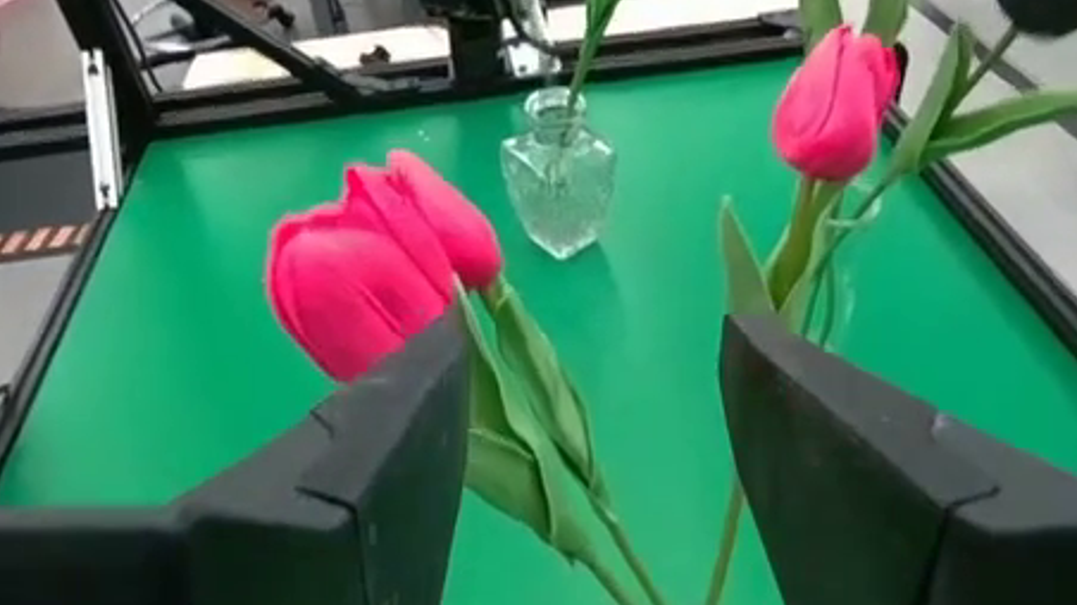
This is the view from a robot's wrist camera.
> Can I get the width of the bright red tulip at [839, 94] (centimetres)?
2.8 centimetres.
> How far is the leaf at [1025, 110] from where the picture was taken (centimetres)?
32.5 centimetres.
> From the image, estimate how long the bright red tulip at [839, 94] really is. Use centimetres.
4.3 centimetres.
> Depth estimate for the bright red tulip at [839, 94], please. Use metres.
0.227 metres.
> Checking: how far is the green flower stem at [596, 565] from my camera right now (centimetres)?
24.8 centimetres.
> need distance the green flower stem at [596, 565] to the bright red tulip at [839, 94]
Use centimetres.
16.5 centimetres.
